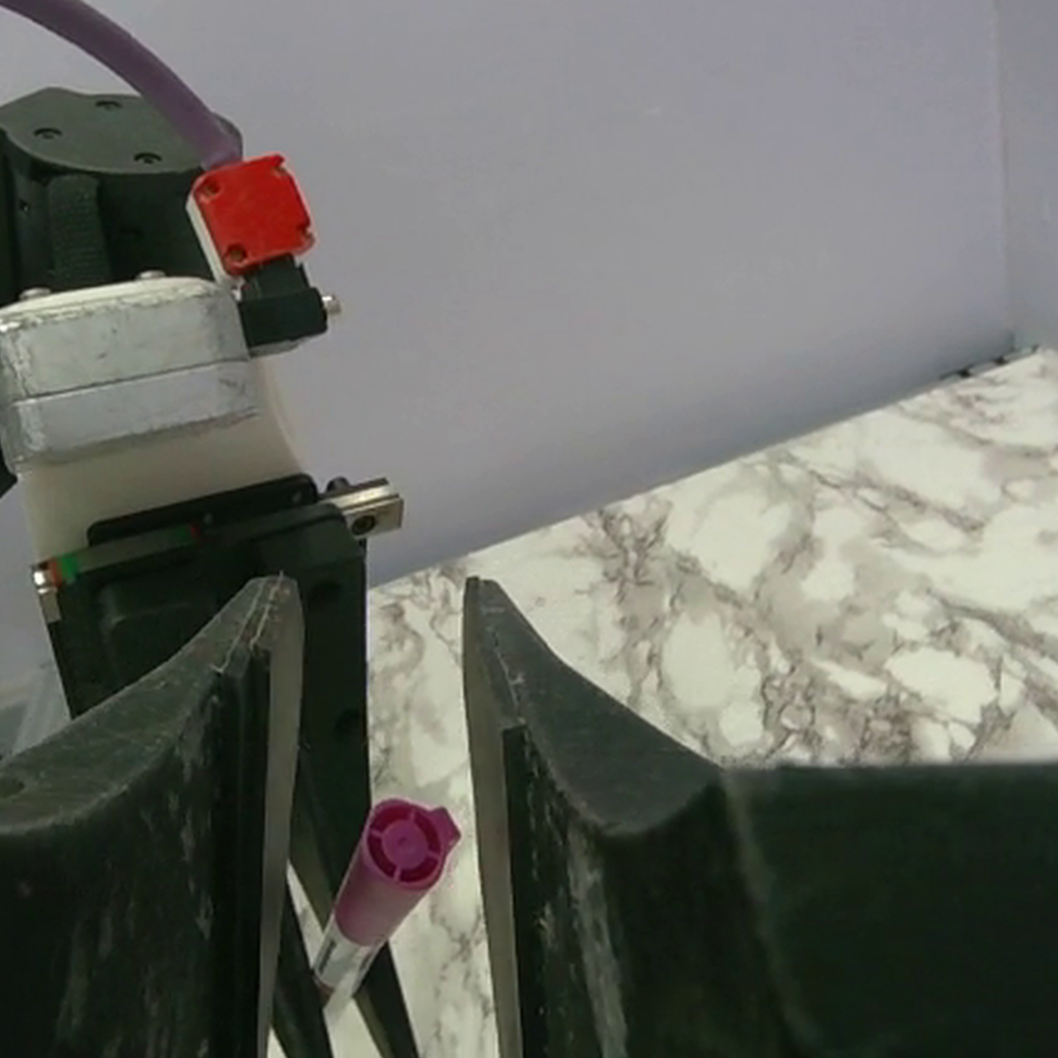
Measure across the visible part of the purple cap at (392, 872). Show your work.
Real size ≈ 1.0 cm
Edge pixels: (355, 854), (426, 889)
Size in pixels = √((426 − 355)² + (889 − 854)²) = 79 px
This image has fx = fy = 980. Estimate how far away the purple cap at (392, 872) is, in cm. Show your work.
Distance = focal length × real size ÷ size in pixels = 980 × 1.0 ÷ 79 = 12.4 cm
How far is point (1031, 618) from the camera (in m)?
0.510
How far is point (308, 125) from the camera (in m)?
0.634
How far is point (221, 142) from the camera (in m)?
0.181
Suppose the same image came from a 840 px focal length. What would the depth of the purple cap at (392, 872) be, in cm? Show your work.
Distance = focal length × real size ÷ size in pixels = 840 × 1.0 ÷ 79 = 10.6 cm
